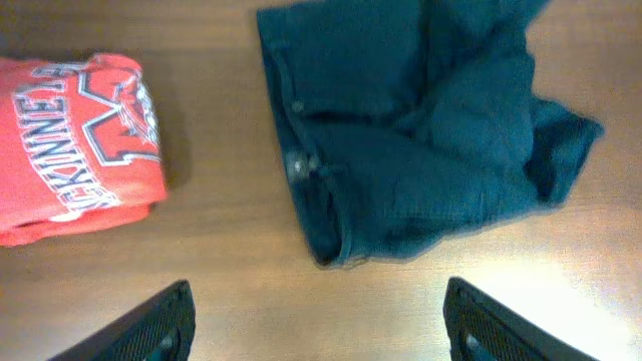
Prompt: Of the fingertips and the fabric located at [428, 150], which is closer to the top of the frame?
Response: the fabric located at [428, 150]

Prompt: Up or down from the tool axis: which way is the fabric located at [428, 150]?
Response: down

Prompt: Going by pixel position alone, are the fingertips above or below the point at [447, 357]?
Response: above

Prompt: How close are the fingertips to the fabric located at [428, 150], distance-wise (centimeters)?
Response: 36.9 cm

